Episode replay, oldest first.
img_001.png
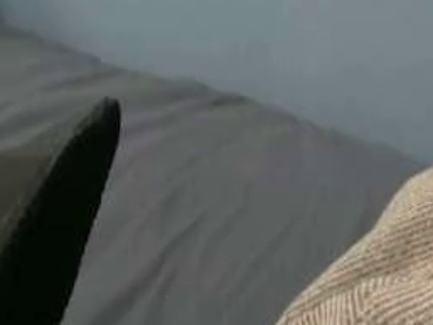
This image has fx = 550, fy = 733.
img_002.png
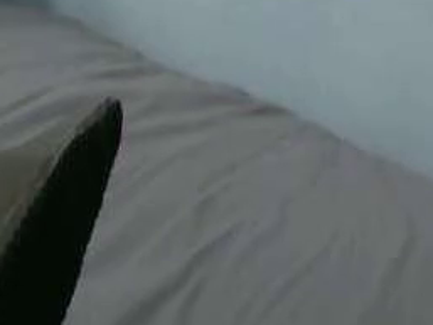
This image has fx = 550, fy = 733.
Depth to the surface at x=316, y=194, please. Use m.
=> Roughly 0.652 m
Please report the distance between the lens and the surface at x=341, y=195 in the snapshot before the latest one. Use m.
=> Roughly 0.647 m
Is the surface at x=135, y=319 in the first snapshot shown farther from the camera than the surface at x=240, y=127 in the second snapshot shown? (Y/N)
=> N
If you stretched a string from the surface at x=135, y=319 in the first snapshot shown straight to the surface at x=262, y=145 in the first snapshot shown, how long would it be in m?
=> Roughly 0.309 m
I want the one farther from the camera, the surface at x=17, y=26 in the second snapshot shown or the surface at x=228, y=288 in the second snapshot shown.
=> The surface at x=17, y=26 in the second snapshot shown
